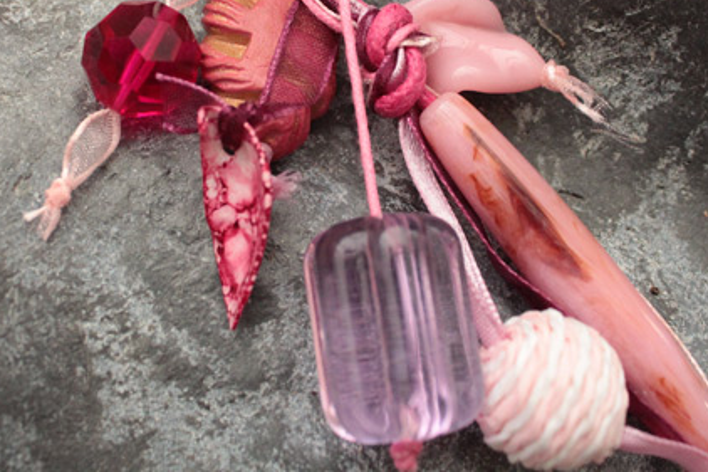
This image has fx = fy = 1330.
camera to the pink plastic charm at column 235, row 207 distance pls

about 13.9 centimeters

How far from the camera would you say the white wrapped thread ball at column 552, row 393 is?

about 13.0 centimeters

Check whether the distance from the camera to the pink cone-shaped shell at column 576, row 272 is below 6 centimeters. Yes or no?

no

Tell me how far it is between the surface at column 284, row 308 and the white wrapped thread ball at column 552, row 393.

about 2.9 centimeters

